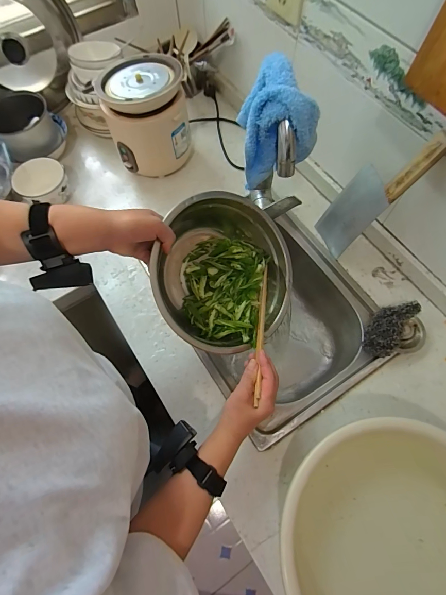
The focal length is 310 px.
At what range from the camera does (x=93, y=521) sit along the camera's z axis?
0.732 ft

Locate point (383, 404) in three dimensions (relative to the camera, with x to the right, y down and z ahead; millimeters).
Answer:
(284, 189, 541)

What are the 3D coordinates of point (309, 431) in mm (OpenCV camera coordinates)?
(149, 232, 529)

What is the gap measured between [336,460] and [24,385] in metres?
0.469

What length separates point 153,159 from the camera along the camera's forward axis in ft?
2.315

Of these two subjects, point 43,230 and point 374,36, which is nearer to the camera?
point 43,230

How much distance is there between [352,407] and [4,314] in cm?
52.3

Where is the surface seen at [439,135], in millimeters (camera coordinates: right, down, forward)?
(305, -226, 447)

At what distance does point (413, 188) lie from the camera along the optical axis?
0.607m

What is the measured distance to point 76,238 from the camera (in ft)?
1.279

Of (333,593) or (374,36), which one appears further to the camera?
(374,36)

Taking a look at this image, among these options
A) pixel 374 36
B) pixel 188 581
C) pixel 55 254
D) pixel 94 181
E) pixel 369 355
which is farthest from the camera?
pixel 94 181

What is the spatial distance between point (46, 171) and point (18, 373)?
64.5 centimetres

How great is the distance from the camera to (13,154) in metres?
0.721

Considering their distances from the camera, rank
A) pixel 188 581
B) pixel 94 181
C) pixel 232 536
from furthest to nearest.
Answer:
pixel 232 536, pixel 94 181, pixel 188 581

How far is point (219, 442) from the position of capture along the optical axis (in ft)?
1.402

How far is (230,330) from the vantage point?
1.692 ft

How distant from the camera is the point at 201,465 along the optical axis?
0.411 metres

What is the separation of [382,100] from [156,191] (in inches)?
19.50

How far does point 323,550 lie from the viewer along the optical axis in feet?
1.431

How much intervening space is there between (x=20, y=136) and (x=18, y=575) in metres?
0.787

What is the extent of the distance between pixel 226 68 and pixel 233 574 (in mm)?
1532

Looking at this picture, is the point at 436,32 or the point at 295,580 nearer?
the point at 436,32
